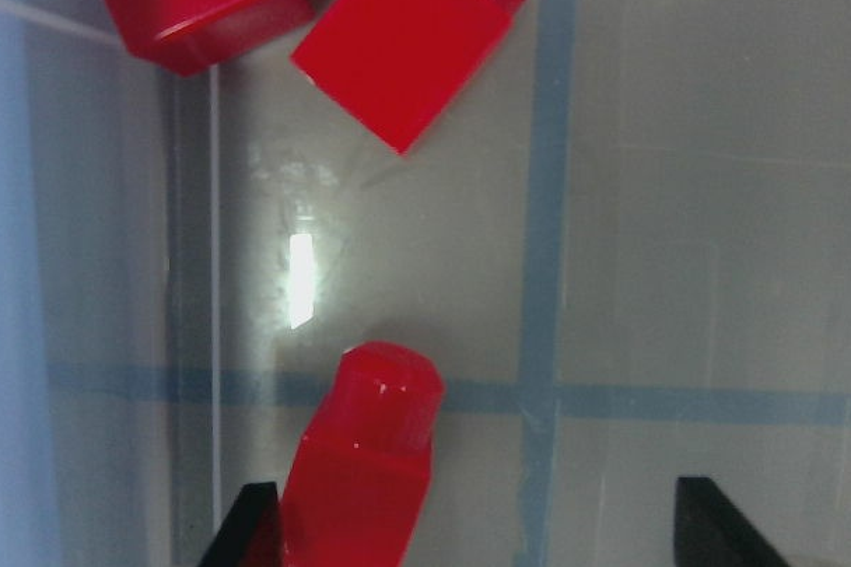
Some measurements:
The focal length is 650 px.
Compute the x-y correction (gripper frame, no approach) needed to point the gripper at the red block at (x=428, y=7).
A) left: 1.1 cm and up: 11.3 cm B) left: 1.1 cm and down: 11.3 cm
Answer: A
